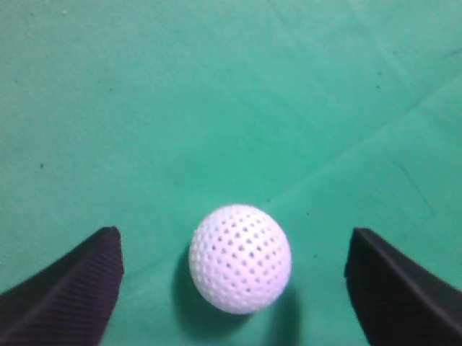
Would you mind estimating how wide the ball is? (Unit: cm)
4

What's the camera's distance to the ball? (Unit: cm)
12

